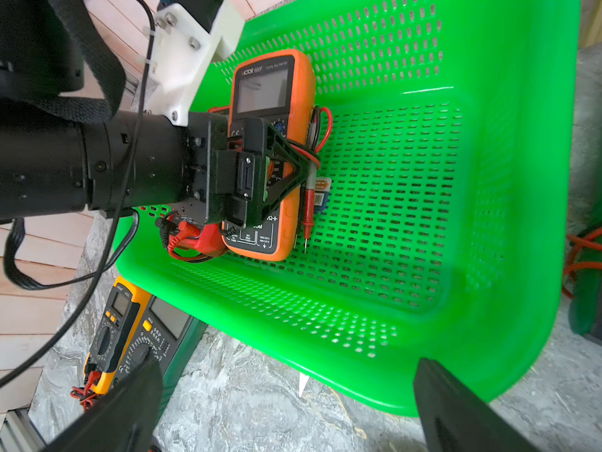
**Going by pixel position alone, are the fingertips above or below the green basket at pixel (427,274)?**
below

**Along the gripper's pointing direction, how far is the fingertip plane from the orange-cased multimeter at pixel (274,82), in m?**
0.213

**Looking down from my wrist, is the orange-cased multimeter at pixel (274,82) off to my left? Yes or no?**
yes

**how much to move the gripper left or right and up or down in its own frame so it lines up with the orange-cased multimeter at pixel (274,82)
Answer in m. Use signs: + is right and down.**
(-0.016, -0.080)

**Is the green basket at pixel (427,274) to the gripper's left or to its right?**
right

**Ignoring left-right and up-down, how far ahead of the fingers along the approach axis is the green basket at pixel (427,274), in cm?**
11.5

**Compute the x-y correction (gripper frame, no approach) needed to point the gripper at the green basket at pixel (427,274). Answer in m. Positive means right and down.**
(0.107, 0.045)

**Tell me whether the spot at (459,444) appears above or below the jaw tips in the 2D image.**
below

